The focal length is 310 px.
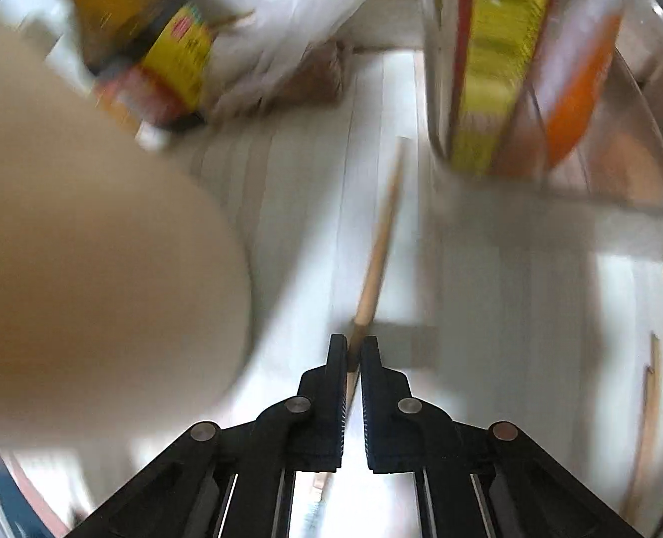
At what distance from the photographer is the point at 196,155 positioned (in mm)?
183

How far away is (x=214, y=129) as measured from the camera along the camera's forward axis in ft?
0.608

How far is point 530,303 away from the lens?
0.125 metres

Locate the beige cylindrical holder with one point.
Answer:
(81, 236)

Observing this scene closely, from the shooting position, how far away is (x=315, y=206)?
0.158m

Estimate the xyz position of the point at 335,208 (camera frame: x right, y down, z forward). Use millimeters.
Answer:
(2, -31, 156)

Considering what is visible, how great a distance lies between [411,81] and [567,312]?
166mm

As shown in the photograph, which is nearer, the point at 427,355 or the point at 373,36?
the point at 427,355

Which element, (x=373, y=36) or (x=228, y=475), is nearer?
(x=228, y=475)

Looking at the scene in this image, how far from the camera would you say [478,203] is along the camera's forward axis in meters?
0.139

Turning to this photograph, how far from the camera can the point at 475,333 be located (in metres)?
0.128

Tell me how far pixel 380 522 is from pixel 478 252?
0.145m

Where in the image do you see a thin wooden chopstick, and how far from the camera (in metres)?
(380,246), 0.143 metres

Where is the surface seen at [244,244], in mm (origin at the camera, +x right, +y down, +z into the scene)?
(-47, -13, 160)

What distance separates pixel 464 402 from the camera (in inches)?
4.77

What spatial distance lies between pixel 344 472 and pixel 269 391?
0.178ft

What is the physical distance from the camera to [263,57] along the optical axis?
148mm

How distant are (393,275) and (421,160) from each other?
0.065 m

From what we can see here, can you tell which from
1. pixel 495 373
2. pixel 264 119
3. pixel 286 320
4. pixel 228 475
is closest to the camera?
pixel 228 475
